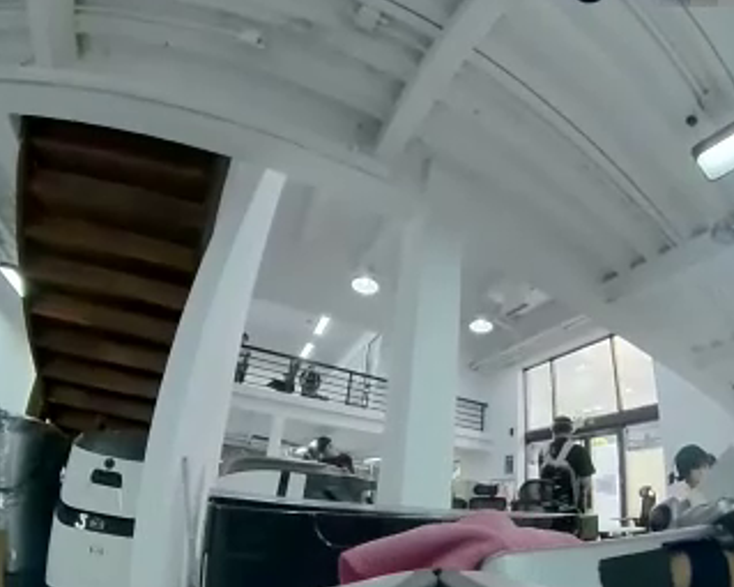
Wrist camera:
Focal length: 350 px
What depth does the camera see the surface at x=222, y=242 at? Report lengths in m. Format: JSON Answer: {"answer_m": 1.55}
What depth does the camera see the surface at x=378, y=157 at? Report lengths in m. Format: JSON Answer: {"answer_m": 1.77}
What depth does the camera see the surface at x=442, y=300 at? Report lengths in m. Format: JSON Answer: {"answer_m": 1.54}
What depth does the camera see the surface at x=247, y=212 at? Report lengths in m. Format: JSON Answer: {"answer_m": 1.67}
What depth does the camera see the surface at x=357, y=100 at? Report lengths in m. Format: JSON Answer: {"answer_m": 1.75}
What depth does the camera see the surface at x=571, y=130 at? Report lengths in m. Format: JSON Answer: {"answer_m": 1.59}
